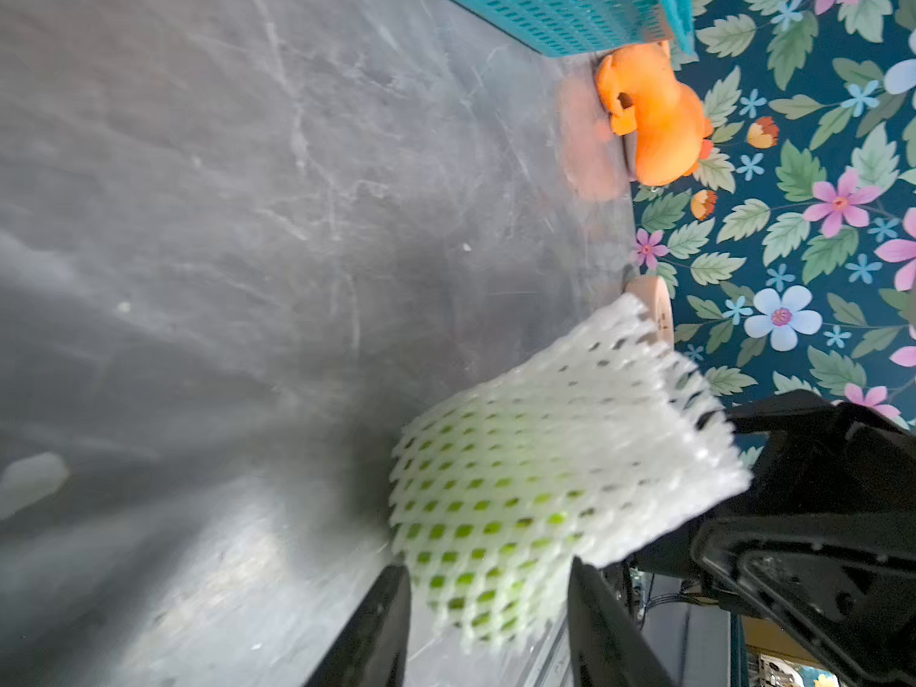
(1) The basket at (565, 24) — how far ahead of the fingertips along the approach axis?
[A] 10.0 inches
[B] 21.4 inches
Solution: [A] 10.0 inches
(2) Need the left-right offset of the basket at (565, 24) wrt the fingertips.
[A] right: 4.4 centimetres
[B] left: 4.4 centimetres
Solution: [A] right: 4.4 centimetres
